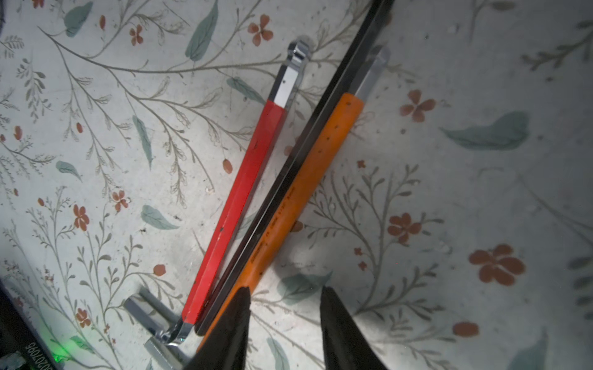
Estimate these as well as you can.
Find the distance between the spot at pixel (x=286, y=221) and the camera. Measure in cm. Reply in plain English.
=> From the viewpoint of this photo, the spot at pixel (x=286, y=221) is 10.3 cm away.
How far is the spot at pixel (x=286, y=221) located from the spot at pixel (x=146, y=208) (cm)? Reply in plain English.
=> Straight-line distance, the spot at pixel (x=286, y=221) to the spot at pixel (x=146, y=208): 10.0 cm.
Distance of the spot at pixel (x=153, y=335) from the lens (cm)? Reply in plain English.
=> The photo places the spot at pixel (x=153, y=335) at a depth of 13.6 cm.
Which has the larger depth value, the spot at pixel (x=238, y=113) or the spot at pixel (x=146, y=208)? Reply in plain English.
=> Looking at the spot at pixel (x=238, y=113) and the spot at pixel (x=146, y=208), the one further back is the spot at pixel (x=146, y=208).
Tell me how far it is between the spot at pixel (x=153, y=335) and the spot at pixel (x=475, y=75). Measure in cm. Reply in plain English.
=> The segment joining the spot at pixel (x=153, y=335) and the spot at pixel (x=475, y=75) has a length of 21.7 cm.
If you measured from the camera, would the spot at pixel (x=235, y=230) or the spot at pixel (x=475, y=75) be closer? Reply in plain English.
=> Between the spot at pixel (x=475, y=75) and the spot at pixel (x=235, y=230), the nearer to the camera turns out to be the spot at pixel (x=475, y=75).
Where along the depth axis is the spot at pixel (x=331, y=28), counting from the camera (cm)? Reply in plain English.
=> In camera coordinates, the spot at pixel (x=331, y=28) has a depth of 9.7 cm.
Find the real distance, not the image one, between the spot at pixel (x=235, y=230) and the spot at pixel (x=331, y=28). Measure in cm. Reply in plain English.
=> The vector from the spot at pixel (x=235, y=230) to the spot at pixel (x=331, y=28) has a length of 10.6 cm.
